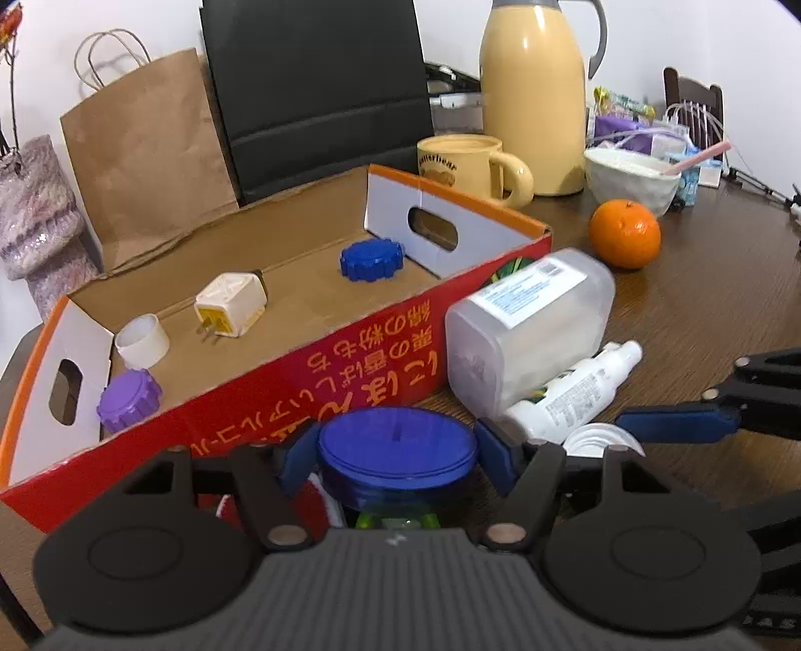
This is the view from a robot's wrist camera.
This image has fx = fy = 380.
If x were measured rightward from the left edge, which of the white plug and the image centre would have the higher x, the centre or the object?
the centre
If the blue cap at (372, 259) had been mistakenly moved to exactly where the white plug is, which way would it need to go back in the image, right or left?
right
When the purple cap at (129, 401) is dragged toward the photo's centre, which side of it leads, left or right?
right
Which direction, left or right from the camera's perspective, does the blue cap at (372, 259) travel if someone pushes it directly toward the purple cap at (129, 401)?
left
